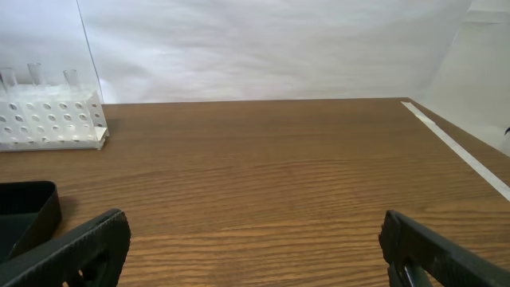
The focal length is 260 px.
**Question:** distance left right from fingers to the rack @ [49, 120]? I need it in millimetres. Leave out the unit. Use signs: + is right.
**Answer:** -332

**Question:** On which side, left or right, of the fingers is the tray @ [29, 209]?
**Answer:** left

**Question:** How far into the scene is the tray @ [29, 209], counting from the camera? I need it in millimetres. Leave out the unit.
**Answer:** 306

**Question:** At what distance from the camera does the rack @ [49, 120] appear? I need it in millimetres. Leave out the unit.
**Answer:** 393

